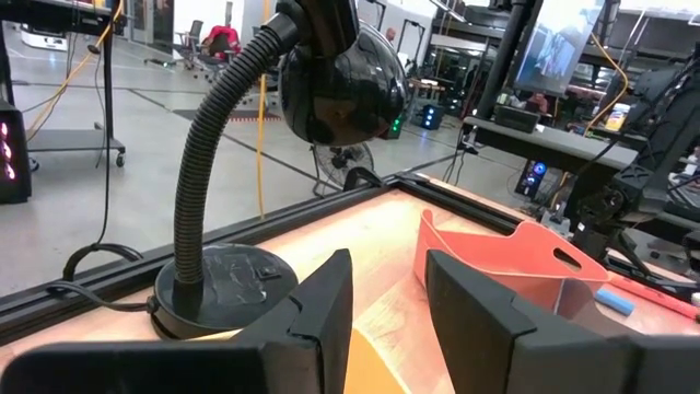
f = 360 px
What's the distance from my viewpoint to point (431, 274)?

Roughly 98 millimeters.

What's the distance from my viewpoint to the lamp at pixel (329, 77)?

Roughly 304 millimeters.

What's the distance from my viewpoint to point (291, 170)?

Roughly 3262 millimeters.

What's the distance from my viewpoint to point (540, 280)?

Roughly 357 millimeters.

What's the distance from my viewpoint to point (363, 304)?

Roughly 380 millimeters.

What's the distance from my viewpoint to point (370, 200)?

Roughly 654 millimeters.

Between point (564, 281) and point (100, 180), which is nearer the lens?

Point (564, 281) is the nearer one.

I need the actual distance from point (291, 170) to the lamp at pixel (329, 77), not the on-screen one.

3012 millimeters

